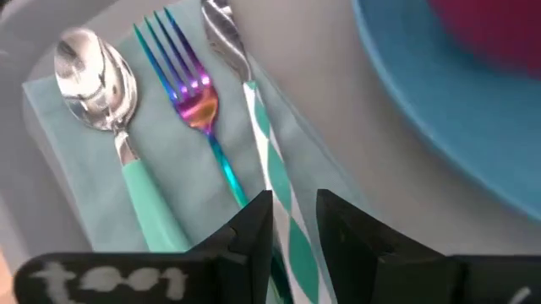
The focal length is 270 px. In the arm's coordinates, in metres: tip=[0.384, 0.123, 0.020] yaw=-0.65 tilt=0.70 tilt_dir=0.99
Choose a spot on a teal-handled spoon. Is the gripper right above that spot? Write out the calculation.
Teal-handled spoon: at (97, 80)
Going straight down, the gripper lands at: (296, 206)
Error right in the image ≈ -0.104 m
Error up in the image ≈ 0.068 m
Image right, in the arm's axes = (cos(yaw), sin(yaw)) = (cos(-0.65), sin(-0.65)) = (0.796, -0.605)
Image up, in the arm's axes = (-sin(yaw), cos(yaw)) = (0.605, 0.796)
Move = error right * image right + error up * image up = -0.104 * (0.796, -0.605) + 0.068 * (0.605, 0.796) = (-0.042, 0.117) m
Goal = tip + move = (0.384, 0.123) + (-0.042, 0.117) = (0.342, 0.240) m
Distance to move = sqrt((-0.042)^2 + 0.117^2) = 0.124 m
Lined up (within 0.02 m)? 0.124 >= 0.02, so no
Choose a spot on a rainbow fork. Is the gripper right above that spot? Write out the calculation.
Rainbow fork: at (190, 88)
Going straight down, the gripper lands at: (296, 206)
Error right in the image ≈ -0.054 m
Error up in the image ≈ 0.063 m
Image right, in the arm's axes = (cos(yaw), sin(yaw)) = (cos(-0.65), sin(-0.65)) = (0.796, -0.605)
Image up, in the arm's axes = (-sin(yaw), cos(yaw)) = (0.605, 0.796)
Move = error right * image right + error up * image up = -0.054 * (0.796, -0.605) + 0.063 * (0.605, 0.796) = (-0.005, 0.083) m
Goal = tip + move = (0.384, 0.123) + (-0.005, 0.083) = (0.379, 0.206) m
Distance to move = sqrt((-0.005)^2 + 0.083^2) = 0.083 m
Lined up (within 0.02 m)? 0.083 >= 0.02, so no
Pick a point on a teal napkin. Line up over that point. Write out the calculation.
Teal napkin: at (93, 160)
Going straight down, the gripper lands at: (296, 206)
Error right in the image ≈ -0.107 m
Error up in the image ≈ 0.027 m
Image right, in the arm's axes = (cos(yaw), sin(yaw)) = (cos(-0.65), sin(-0.65)) = (0.796, -0.605)
Image up, in the arm's axes = (-sin(yaw), cos(yaw)) = (0.605, 0.796)
Move = error right * image right + error up * image up = -0.107 * (0.796, -0.605) + 0.027 * (0.605, 0.796) = (-0.069, 0.086) m
Goal = tip + move = (0.384, 0.123) + (-0.069, 0.086) = (0.315, 0.209) m
Distance to move = sqrt((-0.069)^2 + 0.086^2) = 0.110 m
Lined up before the move (within 0.02 m)? 0.110 >= 0.02, so no
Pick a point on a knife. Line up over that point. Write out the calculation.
Knife: at (228, 37)
Going straight down, the gripper lands at: (296, 206)
Error right in the image ≈ -0.035 m
Error up in the image ≈ 0.092 m
Image right, in the arm's axes = (cos(yaw), sin(yaw)) = (cos(-0.65), sin(-0.65)) = (0.796, -0.605)
Image up, in the arm's axes = (-sin(yaw), cos(yaw)) = (0.605, 0.796)
Move = error right * image right + error up * image up = -0.035 * (0.796, -0.605) + 0.092 * (0.605, 0.796) = (0.028, 0.094) m
Goal = tip + move = (0.384, 0.123) + (0.028, 0.094) = (0.412, 0.217) m
Distance to move = sqrt(0.028^2 + 0.094^2) = 0.098 m
Lined up before the move (within 0.02 m)? 0.098 >= 0.02, so no
